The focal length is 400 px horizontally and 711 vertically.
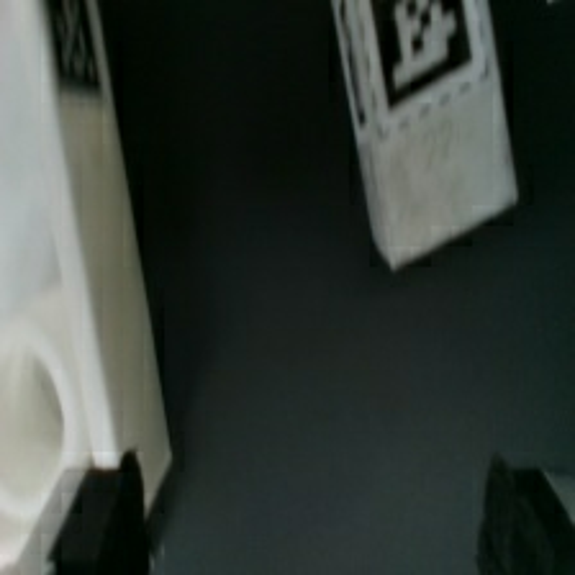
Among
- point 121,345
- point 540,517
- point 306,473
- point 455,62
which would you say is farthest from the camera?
point 306,473

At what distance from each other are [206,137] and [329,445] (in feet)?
0.23

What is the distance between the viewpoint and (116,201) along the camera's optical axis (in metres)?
0.12

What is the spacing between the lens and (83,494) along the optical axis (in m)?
0.07

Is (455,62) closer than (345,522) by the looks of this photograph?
Yes

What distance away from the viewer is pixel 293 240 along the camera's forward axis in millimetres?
129

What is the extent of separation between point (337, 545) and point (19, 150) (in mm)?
127

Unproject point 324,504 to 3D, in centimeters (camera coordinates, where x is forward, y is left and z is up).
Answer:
(13.8, -1.1, -4.2)

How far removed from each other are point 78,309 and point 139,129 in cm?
4.0

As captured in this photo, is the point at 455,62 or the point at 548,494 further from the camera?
the point at 455,62

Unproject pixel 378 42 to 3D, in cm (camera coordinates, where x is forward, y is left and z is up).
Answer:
(9.3, -2.0, 3.1)

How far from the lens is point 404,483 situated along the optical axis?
136 millimetres

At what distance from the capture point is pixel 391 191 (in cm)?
9.6

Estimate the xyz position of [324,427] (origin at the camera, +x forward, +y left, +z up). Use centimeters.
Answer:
(13.5, -1.1, -2.7)

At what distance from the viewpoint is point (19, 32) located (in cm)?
12.5

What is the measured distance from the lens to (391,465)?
0.14 m

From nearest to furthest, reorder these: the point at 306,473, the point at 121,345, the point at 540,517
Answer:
1. the point at 540,517
2. the point at 121,345
3. the point at 306,473

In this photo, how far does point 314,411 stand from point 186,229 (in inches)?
2.12

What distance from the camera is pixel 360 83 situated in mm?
95

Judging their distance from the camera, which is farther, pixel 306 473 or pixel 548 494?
pixel 306 473

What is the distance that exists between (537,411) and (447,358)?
1.20 inches

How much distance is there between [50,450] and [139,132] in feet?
0.20

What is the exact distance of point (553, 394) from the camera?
0.425 feet
